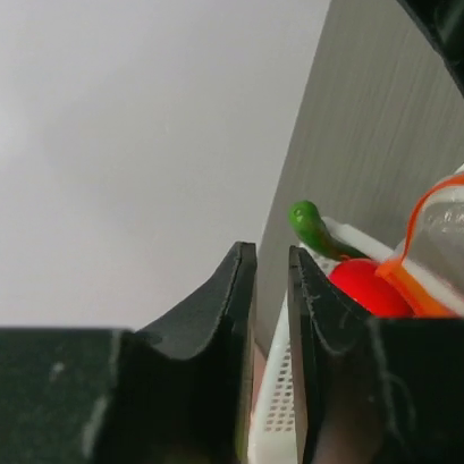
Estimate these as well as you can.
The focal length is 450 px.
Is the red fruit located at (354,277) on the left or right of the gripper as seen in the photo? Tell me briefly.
I'm going with right.

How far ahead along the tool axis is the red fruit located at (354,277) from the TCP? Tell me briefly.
About 109 mm along the axis.

